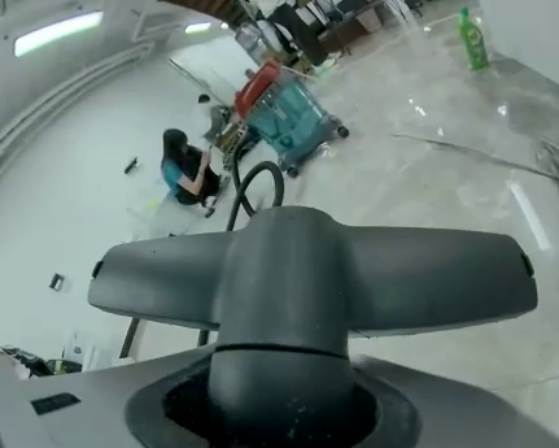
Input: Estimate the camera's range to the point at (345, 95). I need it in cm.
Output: 108.4
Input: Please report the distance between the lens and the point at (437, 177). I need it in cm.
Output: 41.2
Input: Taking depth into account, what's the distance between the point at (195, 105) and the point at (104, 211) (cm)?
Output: 276.1
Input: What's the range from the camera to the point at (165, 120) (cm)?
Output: 294.0
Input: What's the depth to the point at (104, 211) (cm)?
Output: 193.7
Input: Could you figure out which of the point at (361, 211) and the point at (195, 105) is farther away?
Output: point at (195, 105)
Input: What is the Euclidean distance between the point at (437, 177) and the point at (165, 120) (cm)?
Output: 383.6
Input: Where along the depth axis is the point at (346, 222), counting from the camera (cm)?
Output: 54.6
